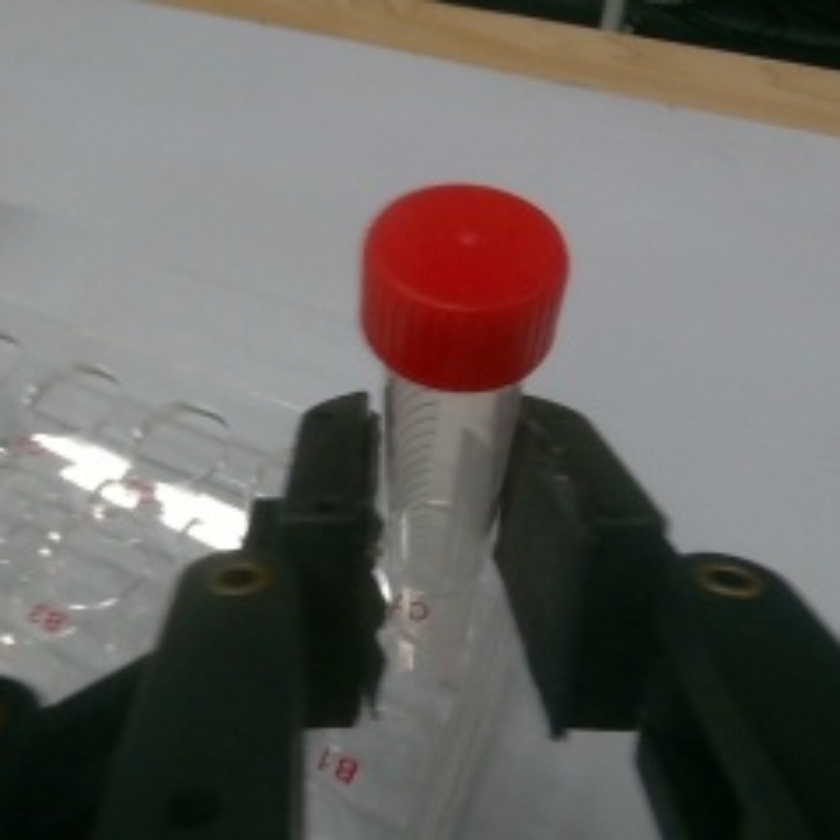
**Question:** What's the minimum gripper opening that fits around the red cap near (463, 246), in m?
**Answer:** around 0.016 m

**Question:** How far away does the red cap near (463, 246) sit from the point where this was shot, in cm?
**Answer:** around 6.3 cm

